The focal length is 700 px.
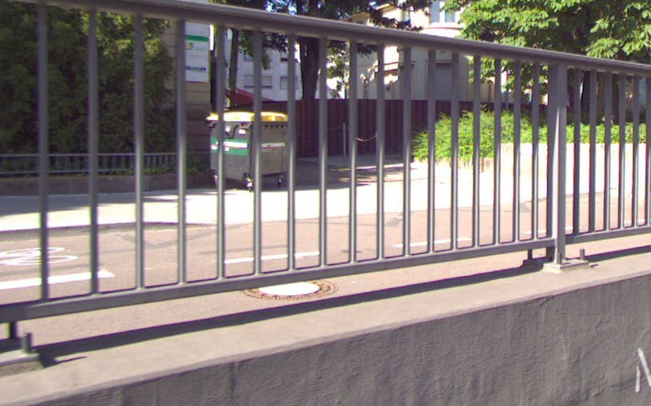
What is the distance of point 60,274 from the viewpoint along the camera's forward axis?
19.5ft

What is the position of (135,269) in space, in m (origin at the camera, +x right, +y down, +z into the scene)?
(-1.56, 0.53, 6.20)

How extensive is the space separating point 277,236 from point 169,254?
1485 millimetres

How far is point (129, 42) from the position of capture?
12.1 metres

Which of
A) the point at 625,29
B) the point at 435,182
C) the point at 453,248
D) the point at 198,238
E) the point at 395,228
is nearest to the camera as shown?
the point at 435,182

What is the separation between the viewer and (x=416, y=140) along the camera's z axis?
2.76m

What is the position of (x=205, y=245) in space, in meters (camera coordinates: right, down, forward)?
(-1.18, 0.40, 7.30)

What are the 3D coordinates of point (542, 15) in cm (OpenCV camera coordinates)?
(467, -388, 1440)

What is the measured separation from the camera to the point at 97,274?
604 centimetres

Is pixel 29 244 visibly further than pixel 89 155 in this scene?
No

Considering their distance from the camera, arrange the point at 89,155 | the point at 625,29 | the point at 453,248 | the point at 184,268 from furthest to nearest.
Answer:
1. the point at 625,29
2. the point at 89,155
3. the point at 453,248
4. the point at 184,268

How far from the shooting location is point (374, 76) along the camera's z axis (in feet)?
148

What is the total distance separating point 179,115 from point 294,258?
319 inches

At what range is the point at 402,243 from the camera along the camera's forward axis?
25.0 feet

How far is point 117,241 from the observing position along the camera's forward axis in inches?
296

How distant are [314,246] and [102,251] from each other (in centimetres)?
201

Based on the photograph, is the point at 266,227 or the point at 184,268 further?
the point at 266,227

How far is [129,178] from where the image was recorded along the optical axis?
11.8m

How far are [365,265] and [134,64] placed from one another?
7.35 metres

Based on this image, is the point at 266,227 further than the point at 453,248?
Yes

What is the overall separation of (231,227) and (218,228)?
0.16m

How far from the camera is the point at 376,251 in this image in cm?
708

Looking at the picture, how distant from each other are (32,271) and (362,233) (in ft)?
11.6
